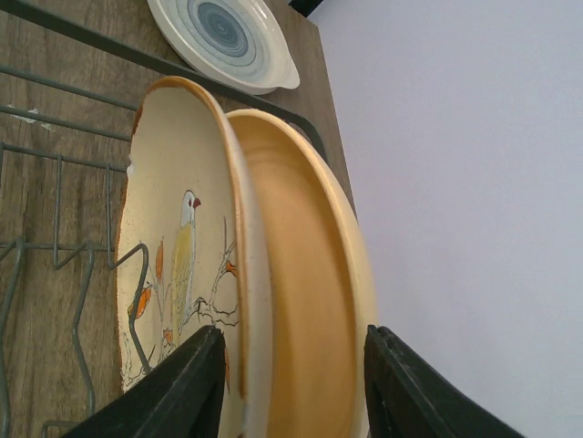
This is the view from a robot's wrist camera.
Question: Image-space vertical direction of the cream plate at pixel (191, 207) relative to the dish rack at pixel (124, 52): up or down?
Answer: down

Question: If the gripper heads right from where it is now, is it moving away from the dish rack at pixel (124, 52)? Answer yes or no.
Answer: yes

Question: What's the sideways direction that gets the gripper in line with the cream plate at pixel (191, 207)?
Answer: left

